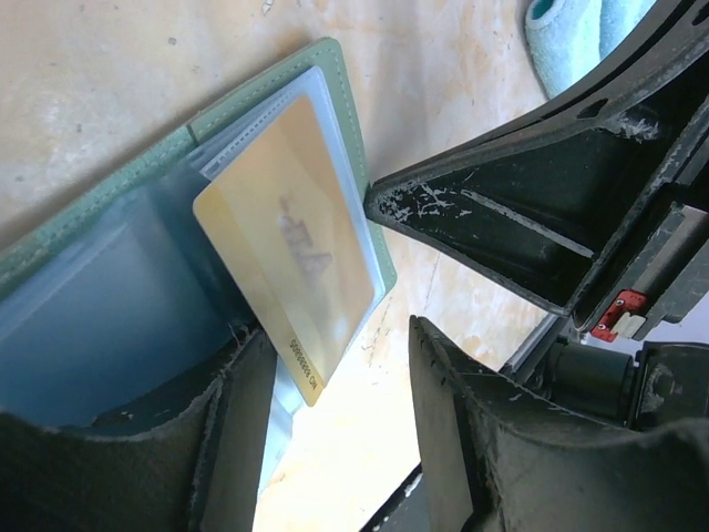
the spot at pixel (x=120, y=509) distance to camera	2.1 inches.
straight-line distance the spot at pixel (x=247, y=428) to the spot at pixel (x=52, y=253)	2.2 inches.
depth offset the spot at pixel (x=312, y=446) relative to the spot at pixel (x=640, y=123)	2.0 inches.
